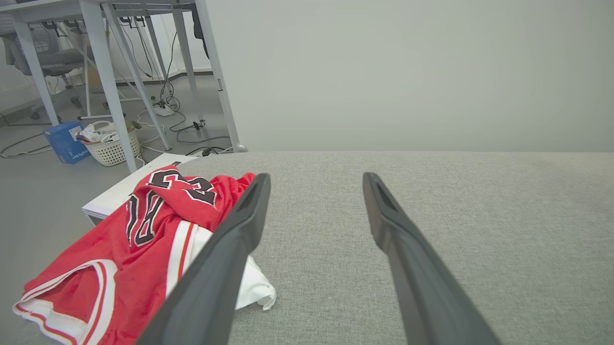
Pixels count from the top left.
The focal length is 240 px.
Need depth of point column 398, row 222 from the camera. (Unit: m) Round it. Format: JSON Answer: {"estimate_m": 0.08}
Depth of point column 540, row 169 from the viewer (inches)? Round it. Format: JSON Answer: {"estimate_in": 15}
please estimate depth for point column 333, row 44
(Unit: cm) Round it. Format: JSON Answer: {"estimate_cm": 57}
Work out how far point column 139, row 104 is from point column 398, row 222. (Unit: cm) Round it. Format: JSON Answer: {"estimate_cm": 269}
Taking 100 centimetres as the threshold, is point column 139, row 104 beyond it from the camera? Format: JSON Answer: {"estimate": true}
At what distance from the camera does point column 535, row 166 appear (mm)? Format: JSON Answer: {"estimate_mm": 388}
